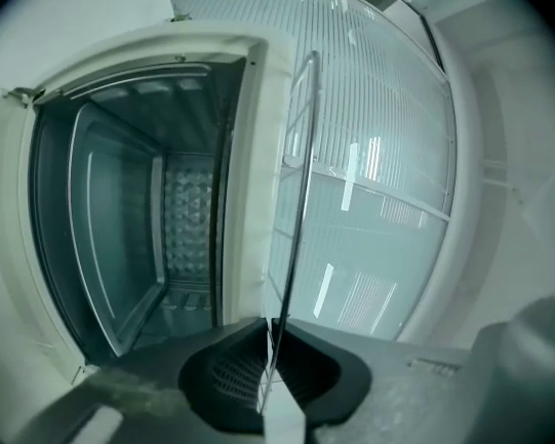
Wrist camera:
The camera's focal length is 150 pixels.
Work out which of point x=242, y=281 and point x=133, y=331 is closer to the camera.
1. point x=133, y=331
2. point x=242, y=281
2. point x=242, y=281
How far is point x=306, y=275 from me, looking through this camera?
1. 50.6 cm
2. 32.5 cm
1. 50.6 cm
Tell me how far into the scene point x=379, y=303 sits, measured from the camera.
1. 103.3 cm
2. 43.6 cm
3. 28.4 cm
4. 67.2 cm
4. 67.2 cm
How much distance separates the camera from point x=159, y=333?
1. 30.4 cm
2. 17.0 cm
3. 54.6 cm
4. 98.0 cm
2. 17.0 cm
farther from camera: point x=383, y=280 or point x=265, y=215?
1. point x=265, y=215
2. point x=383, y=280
2. point x=383, y=280
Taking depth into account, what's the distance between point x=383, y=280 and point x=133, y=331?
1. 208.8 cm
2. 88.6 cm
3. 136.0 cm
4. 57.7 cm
2. 88.6 cm
